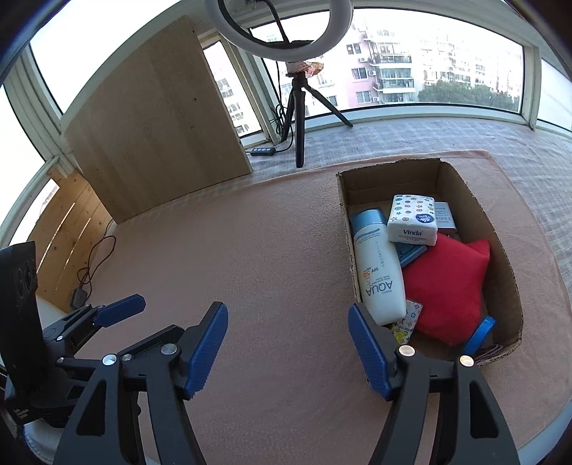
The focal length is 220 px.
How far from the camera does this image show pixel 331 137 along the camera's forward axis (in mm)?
469

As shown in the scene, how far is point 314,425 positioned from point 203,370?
0.603ft

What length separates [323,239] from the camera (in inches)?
12.25

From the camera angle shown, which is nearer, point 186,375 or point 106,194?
point 186,375

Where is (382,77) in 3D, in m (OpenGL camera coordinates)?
(0.243, 0.434, -0.396)

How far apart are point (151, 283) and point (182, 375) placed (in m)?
0.393

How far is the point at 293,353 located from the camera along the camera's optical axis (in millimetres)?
234

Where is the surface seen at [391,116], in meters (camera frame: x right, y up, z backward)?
(0.268, 0.339, -0.448)

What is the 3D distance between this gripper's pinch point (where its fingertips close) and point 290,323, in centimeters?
13.8

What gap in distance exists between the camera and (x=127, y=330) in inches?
13.04

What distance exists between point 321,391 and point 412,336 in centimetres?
11.5

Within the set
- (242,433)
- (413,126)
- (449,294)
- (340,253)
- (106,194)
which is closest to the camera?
(449,294)

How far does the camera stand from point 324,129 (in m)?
0.498

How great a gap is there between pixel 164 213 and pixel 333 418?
570mm

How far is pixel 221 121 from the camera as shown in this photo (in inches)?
15.26

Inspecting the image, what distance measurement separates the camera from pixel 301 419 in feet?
0.608

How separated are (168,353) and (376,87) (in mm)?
636

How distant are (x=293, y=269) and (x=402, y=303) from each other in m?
0.158

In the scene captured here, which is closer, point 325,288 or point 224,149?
point 325,288

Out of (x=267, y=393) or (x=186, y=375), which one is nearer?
(x=186, y=375)

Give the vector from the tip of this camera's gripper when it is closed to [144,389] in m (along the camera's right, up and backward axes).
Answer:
(-0.057, -0.018, 0.070)

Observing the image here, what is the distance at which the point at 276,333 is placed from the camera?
254 mm

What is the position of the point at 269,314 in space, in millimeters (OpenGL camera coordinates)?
(-22, -84, -271)

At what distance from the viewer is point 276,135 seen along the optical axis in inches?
19.66

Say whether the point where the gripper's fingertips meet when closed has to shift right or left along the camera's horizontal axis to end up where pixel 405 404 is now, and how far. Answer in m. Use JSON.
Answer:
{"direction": "right", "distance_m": 0.034}

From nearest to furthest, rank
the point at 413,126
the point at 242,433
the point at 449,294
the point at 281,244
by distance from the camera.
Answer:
the point at 449,294
the point at 242,433
the point at 281,244
the point at 413,126

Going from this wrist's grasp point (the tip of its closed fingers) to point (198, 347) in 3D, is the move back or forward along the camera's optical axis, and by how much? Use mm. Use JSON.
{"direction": "back", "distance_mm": 53}
